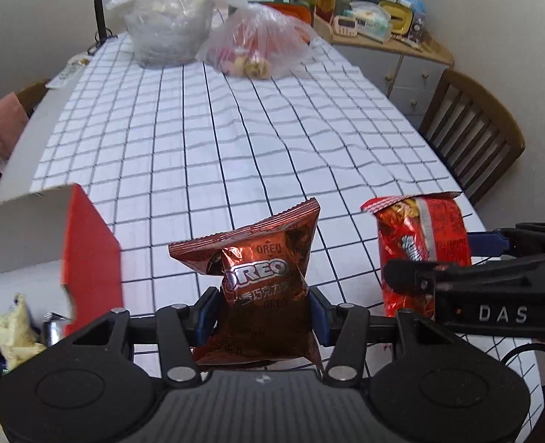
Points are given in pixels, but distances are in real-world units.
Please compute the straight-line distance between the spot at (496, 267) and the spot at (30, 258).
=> About 40.6cm
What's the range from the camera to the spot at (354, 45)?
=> About 67.2cm
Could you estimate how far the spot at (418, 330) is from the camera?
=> About 8.0cm
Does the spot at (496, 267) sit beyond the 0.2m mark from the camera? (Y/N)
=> N
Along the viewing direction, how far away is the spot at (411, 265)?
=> About 13.4cm
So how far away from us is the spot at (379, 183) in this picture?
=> About 35.9cm
